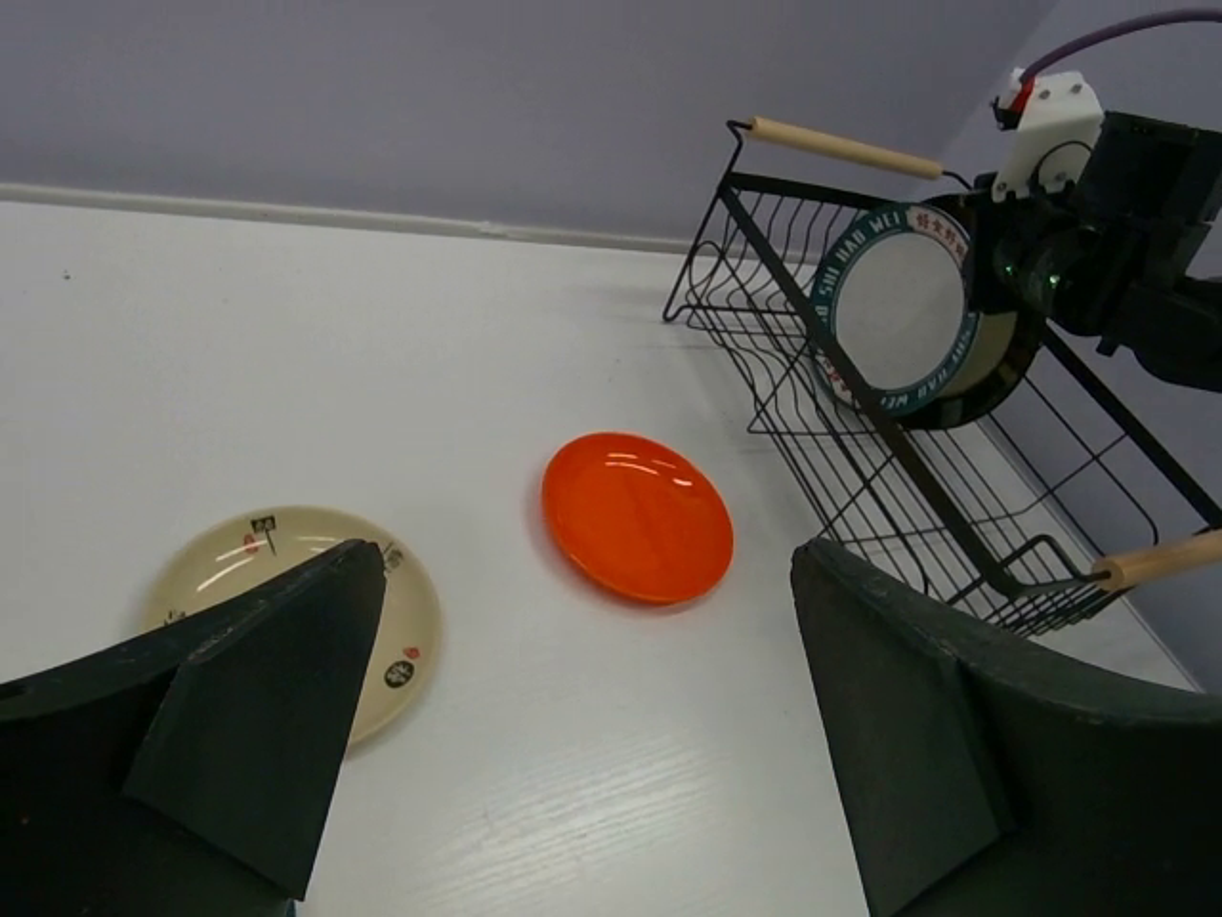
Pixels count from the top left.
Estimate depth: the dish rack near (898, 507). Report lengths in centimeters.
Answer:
Roughly 69.6 centimeters from the viewpoint.
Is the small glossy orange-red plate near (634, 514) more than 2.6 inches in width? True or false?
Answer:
True
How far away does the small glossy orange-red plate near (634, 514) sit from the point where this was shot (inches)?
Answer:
Its depth is about 22.1 inches.
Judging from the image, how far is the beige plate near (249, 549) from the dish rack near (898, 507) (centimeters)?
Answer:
About 54.6 centimeters apart.
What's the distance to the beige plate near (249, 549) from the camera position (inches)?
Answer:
16.7 inches, roughly.
